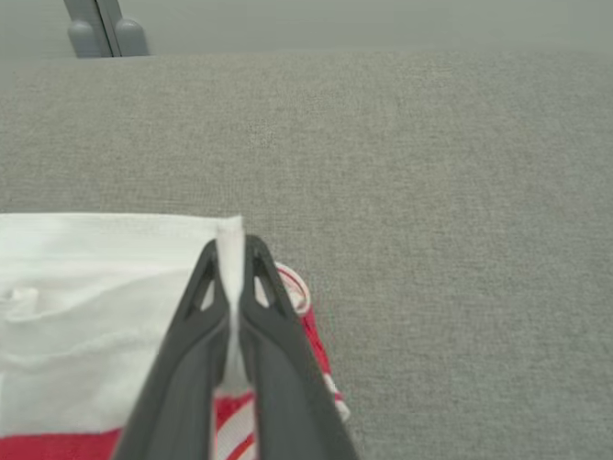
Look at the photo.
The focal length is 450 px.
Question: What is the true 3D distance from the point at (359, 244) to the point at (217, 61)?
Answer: Roughly 19.7 centimetres.

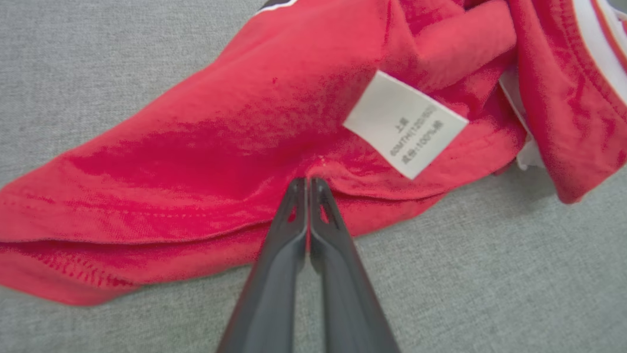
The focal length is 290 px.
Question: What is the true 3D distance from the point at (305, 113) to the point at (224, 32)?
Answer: Roughly 12.1 centimetres.

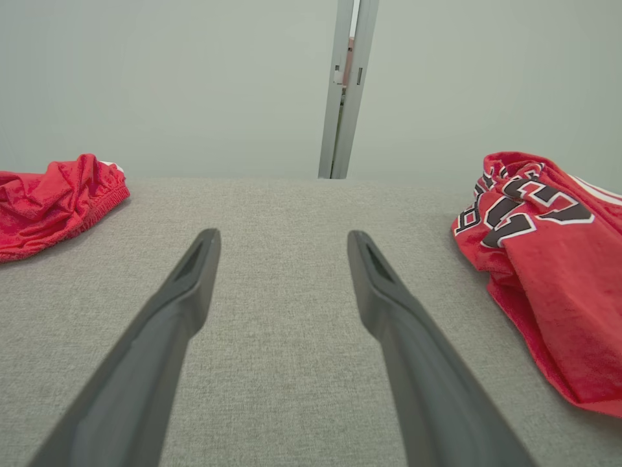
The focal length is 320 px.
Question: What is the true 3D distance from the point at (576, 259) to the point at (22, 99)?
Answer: Roughly 93.1 centimetres.

